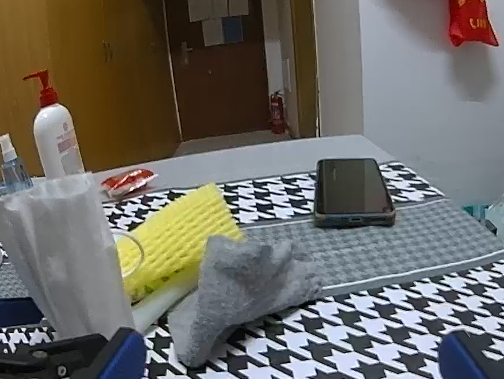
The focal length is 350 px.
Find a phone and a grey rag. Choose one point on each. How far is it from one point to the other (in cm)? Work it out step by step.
Phone: at (353, 197), depth: about 34.8 cm
Grey rag: at (247, 280), depth: about 19.6 cm
Gap across the image: about 10.5 cm
Depth gap = 34.8 - 19.6 = 15.2 cm
Straight-line distance = sqrt(gap across the image^2 + depth gap^2) = sqrt(10.5^2 + 15.2^2) = 18.5 cm
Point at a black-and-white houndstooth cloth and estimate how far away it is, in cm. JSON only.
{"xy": [337, 376], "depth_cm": 17.9}
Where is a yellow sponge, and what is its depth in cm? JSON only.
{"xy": [174, 234], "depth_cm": 23.7}
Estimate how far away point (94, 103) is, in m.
1.589
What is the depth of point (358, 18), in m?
1.159
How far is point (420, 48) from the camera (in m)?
1.209
